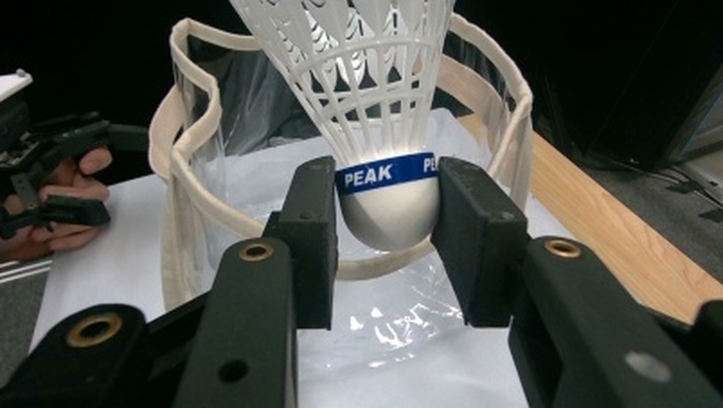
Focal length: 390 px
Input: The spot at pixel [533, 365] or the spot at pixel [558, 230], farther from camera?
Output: spot at pixel [558, 230]
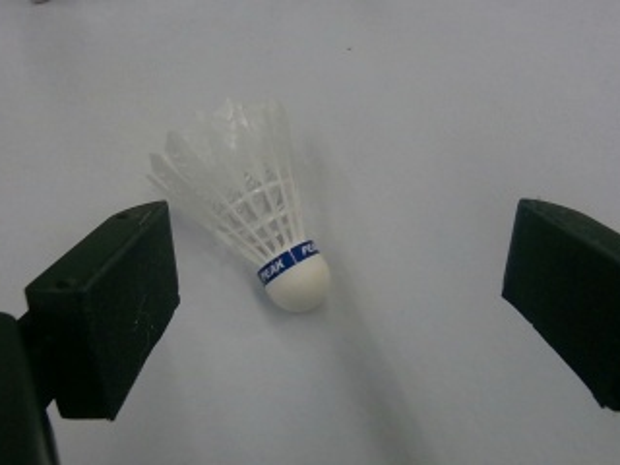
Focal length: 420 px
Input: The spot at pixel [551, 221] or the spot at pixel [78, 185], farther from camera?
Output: spot at pixel [78, 185]
